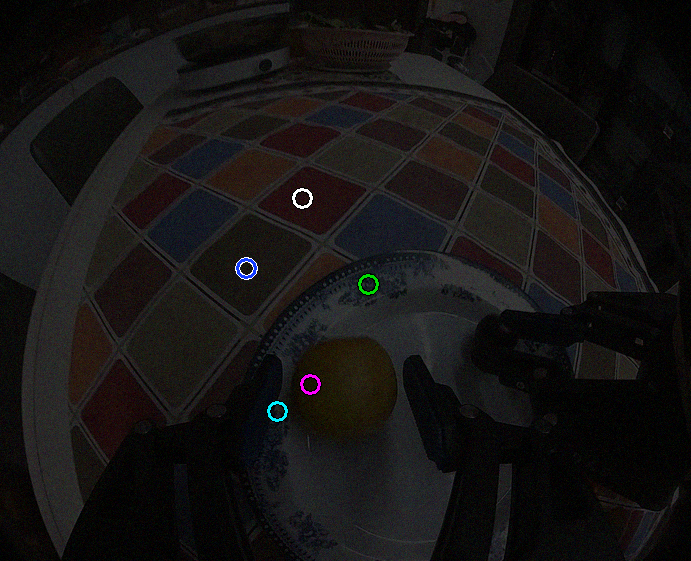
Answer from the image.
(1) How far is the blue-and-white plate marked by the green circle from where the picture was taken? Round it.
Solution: 0.16m
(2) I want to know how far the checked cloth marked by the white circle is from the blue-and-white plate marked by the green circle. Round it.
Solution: 0.10m
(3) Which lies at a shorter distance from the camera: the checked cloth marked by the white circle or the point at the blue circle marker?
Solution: The point at the blue circle marker
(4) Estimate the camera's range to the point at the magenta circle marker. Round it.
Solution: 0.10m
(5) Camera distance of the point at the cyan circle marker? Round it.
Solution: 0.12m
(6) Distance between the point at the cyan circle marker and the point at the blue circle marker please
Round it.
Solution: 0.10m
